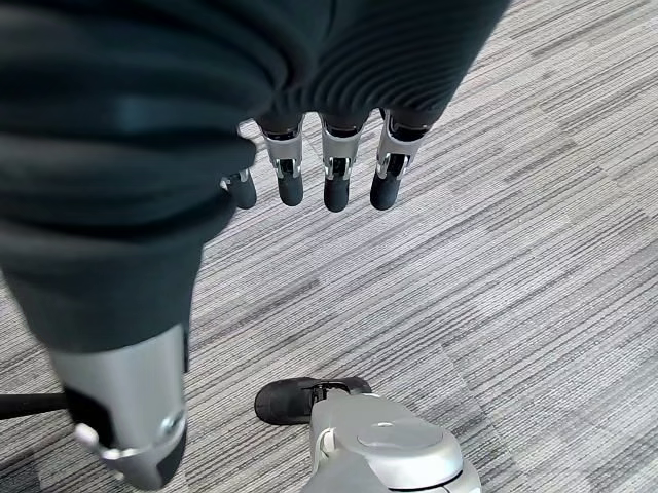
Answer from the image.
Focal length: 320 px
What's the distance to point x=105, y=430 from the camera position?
~6.8 centimeters.
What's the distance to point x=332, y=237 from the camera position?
~59.3 centimeters.
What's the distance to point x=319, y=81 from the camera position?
~8.3 centimeters.
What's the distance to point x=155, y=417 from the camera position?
~7.3 centimeters.
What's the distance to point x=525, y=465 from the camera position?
~47.7 centimeters.
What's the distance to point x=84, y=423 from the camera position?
~6.8 centimeters.
